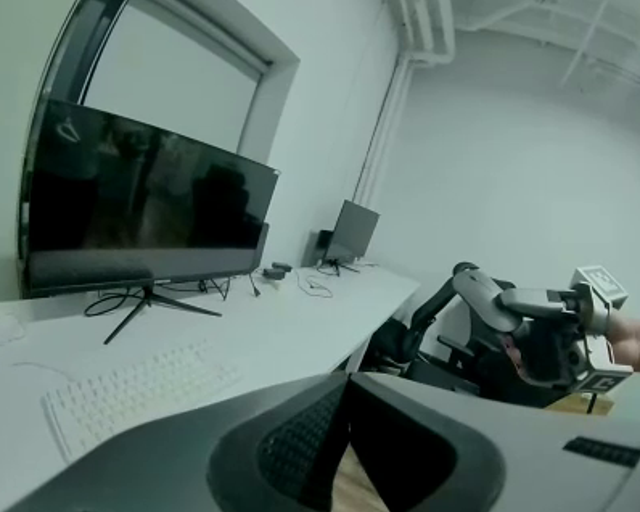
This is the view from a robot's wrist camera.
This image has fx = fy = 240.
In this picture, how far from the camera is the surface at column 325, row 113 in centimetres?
Around 122.8cm.
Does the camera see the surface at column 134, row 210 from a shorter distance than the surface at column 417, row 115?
Yes
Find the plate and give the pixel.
I can't see the plate here.
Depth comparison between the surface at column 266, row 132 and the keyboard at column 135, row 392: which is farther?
the surface at column 266, row 132
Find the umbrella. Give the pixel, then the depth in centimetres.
I can't tell, because I don't see any umbrella.
